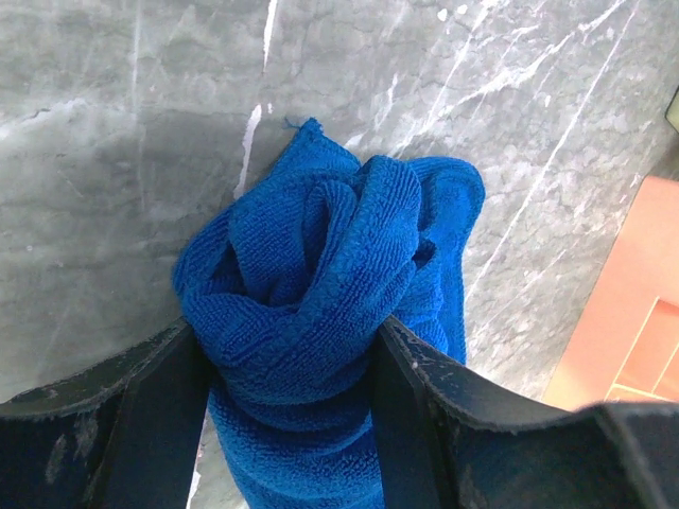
How far is the surface at (208, 450) beyond the surface at (276, 425) as seen from the camera?
A: 2.0 in B: 2.9 in C: 1.4 in D: 4.2 in
A
Is the separation between the surface at (288, 179) and the camera under 9.6 in?
A: No B: Yes
B
In this image, which is closer: the surface at (51, 126) or the surface at (184, 252)?
A: the surface at (184, 252) B: the surface at (51, 126)
B
What's the distance from my viewpoint to the surface at (198, 214)?
A: 2.5 in B: 11.2 in C: 5.3 in D: 23.8 in
C
